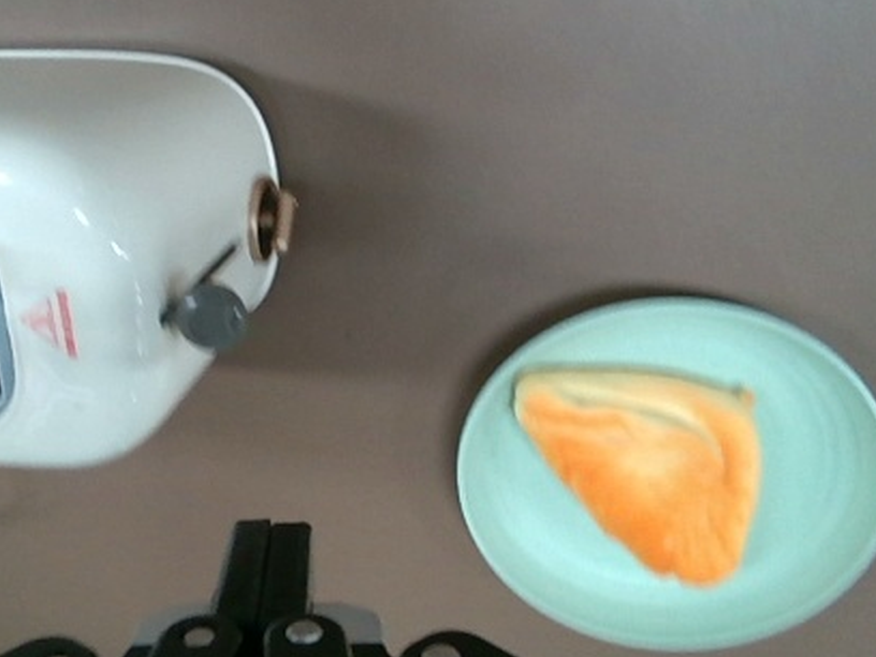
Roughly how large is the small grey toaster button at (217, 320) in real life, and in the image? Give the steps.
Real size ≈ 2.3 cm
Edges: (183, 297), (241, 337)
Apparent size = √((241 − 183)² + (337 − 297)²) = 70 px
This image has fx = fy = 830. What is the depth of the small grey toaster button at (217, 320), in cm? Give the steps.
Depth = focal length × real size ÷ apparent size = 830 × 2.3 ÷ 70 = 27.3 cm
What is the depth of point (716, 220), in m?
0.37
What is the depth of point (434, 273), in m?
0.41
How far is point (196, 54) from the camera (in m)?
0.39
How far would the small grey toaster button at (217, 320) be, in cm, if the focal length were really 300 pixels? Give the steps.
Depth = focal length × real size ÷ apparent size = 300 × 2.3 ÷ 70 = 9.9 cm
